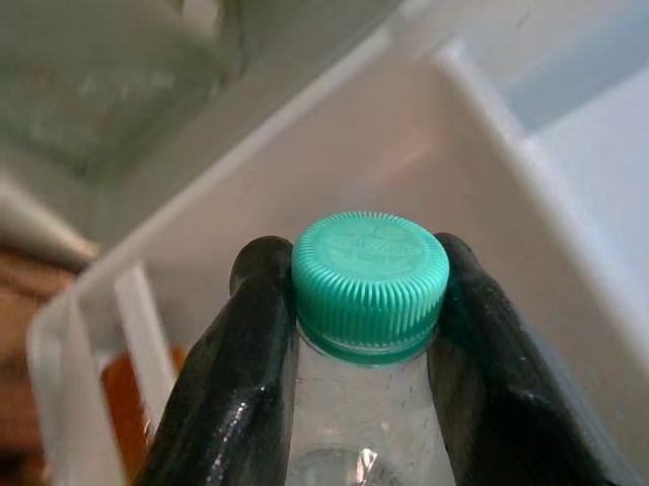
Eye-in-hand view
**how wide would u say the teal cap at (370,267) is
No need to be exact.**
0.03m

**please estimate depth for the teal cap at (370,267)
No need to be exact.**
0.07m

